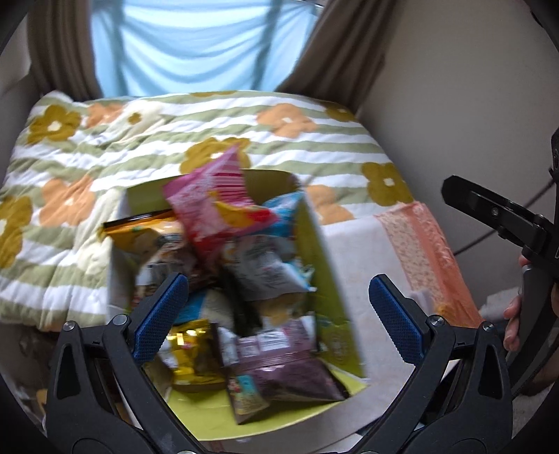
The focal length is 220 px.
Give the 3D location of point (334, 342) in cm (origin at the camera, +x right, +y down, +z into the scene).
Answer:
(6.9, 15.8, 22.6)

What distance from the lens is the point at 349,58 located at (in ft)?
3.501

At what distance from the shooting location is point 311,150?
87.8cm

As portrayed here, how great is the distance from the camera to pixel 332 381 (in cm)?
16.8

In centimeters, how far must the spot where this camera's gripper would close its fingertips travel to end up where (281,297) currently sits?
13.1

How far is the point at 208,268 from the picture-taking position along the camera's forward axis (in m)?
0.245

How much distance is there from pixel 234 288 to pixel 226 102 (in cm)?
94.5

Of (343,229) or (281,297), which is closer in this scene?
(281,297)

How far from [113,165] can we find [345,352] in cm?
85.3

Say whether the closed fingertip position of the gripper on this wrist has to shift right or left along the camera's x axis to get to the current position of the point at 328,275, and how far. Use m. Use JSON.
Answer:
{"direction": "right", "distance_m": 0.060}

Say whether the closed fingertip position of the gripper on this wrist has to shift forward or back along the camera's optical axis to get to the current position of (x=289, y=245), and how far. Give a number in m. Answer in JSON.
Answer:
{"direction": "forward", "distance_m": 0.118}

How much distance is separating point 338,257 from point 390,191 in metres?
0.611

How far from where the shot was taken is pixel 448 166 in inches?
30.14

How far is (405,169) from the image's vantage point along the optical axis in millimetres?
1031

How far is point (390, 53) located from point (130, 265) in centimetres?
157.8

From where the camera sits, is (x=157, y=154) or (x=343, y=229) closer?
(x=343, y=229)

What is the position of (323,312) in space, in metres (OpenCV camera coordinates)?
(0.057, 0.124, 0.250)

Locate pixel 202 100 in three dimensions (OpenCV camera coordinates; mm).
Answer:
(-370, -550, 888)

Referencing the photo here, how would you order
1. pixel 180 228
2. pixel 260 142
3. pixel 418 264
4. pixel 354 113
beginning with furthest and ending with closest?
pixel 354 113, pixel 260 142, pixel 418 264, pixel 180 228

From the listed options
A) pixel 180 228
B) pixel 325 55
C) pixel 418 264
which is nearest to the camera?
pixel 180 228

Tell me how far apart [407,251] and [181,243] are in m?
0.491

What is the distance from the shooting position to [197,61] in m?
0.901

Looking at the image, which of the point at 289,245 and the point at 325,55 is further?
the point at 325,55

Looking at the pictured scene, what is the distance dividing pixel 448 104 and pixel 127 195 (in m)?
1.228

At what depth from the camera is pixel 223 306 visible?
0.776ft

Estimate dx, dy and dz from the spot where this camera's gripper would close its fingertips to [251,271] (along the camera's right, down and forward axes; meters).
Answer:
(-0.030, 0.028, 0.100)

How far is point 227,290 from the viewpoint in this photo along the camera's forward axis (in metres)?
0.246
